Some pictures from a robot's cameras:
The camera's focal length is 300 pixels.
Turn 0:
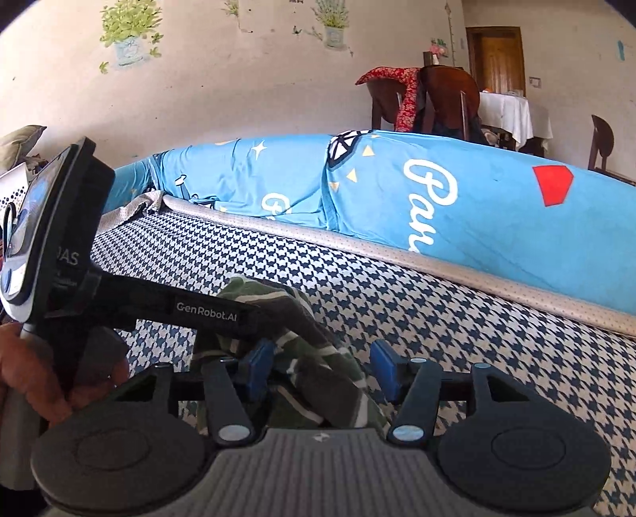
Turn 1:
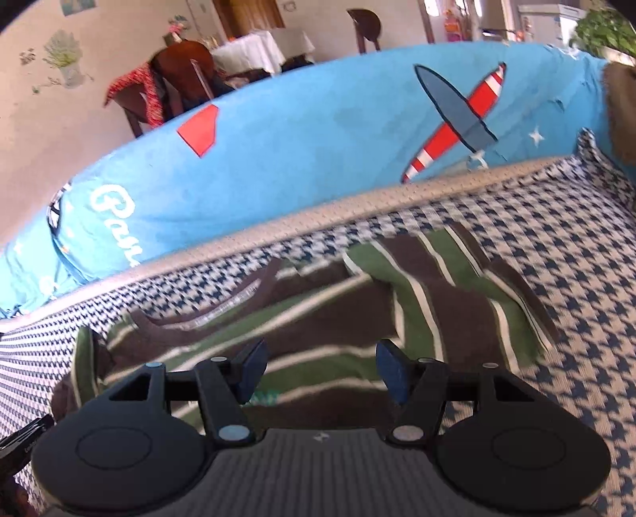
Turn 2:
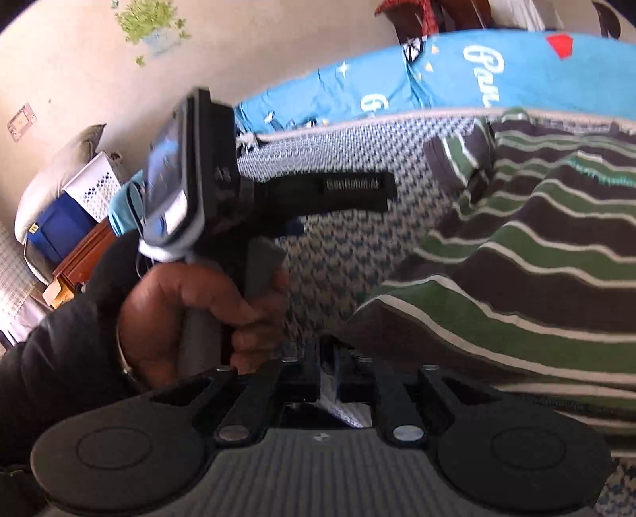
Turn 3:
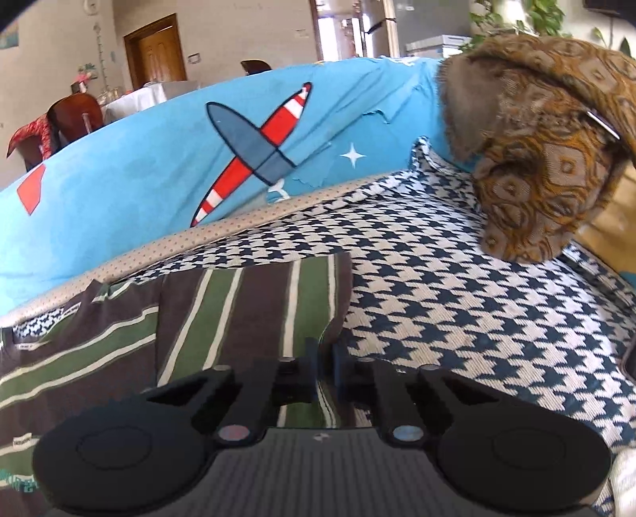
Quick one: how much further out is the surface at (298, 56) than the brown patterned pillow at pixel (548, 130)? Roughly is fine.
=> 2.8 m
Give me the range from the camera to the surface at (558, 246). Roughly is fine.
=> 0.2 m
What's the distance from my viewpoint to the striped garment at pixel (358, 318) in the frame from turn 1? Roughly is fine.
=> 0.2 m
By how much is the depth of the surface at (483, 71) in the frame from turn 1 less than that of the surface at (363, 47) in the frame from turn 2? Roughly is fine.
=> 1.2 m
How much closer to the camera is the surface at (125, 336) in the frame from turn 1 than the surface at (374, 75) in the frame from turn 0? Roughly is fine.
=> 1.0 m
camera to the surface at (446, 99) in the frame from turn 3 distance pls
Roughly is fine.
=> 0.3 m
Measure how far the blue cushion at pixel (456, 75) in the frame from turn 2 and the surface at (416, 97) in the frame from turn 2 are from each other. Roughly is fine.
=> 0.1 m
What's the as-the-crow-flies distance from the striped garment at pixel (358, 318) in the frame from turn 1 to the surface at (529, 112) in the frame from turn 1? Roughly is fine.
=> 0.3 m
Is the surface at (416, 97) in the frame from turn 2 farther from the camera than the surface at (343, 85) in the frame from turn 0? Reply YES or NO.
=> NO
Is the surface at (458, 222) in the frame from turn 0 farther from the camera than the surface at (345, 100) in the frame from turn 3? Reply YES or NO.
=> YES
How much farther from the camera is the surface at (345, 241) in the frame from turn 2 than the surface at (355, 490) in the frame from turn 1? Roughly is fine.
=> 0.3 m
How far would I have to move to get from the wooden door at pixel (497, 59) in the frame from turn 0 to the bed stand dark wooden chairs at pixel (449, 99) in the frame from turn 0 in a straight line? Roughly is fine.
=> 3.1 m
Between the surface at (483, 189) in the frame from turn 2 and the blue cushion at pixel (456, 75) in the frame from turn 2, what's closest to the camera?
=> the surface at (483, 189) in the frame from turn 2
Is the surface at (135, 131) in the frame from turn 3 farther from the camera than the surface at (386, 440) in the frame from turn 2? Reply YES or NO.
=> YES
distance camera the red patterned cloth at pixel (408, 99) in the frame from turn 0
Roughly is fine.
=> 1.3 m
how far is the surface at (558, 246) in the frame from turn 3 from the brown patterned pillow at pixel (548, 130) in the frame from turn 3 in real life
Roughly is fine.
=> 0.1 m
